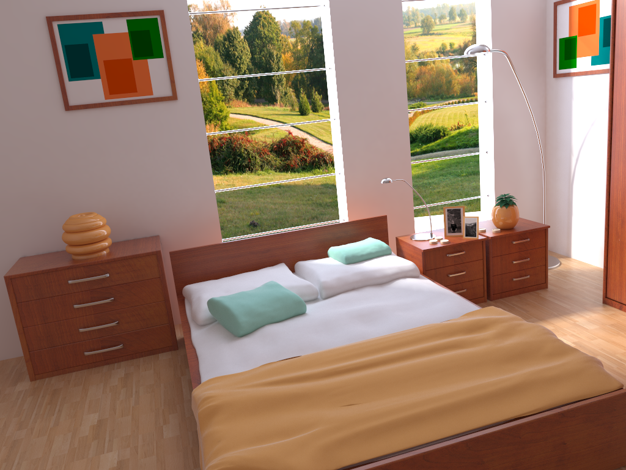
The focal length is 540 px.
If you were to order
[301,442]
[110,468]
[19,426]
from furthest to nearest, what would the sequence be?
[19,426]
[110,468]
[301,442]

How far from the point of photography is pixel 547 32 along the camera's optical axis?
3962mm

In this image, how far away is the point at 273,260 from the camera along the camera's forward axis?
3.46 meters

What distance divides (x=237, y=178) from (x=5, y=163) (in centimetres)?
270

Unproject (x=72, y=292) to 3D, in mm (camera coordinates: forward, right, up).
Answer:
(2994, -1329, -316)

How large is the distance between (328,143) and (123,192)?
9.41ft

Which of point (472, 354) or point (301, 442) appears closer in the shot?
point (301, 442)

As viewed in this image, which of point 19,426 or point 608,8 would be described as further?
point 608,8

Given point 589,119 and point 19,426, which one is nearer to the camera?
point 19,426

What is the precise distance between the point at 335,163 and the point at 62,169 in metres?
1.78

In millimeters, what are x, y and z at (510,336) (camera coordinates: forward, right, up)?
(2229, 810, -418)

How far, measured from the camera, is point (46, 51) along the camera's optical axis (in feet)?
10.1

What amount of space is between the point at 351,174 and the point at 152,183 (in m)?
1.33

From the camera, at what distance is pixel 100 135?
3246 mm

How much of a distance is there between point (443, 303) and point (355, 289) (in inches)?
20.5

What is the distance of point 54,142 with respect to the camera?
10.4 feet

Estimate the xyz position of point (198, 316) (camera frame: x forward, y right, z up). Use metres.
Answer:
(2.76, -0.58, -0.41)

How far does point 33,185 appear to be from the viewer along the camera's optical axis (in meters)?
3.20

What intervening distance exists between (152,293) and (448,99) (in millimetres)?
3948

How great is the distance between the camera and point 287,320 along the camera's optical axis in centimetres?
269

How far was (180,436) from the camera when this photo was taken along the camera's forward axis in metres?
2.37

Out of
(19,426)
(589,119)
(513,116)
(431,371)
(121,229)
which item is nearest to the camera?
(431,371)

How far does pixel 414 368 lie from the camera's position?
6.72 ft
